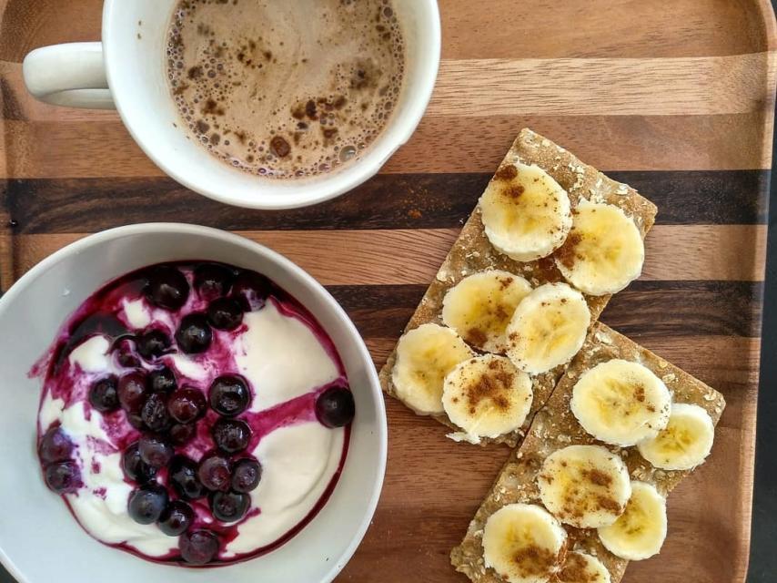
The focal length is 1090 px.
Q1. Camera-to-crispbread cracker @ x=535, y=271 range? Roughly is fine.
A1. Close to 39 centimetres.

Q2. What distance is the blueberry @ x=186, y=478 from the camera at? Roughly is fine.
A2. 35 centimetres.

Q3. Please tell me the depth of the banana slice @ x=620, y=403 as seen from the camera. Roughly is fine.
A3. Its depth is about 38 centimetres.

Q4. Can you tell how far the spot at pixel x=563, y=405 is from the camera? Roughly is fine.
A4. Close to 39 centimetres.

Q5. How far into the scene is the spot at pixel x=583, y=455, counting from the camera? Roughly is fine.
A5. It's about 39 centimetres away.

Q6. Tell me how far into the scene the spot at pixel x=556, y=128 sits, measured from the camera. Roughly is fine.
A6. 38 centimetres or so.

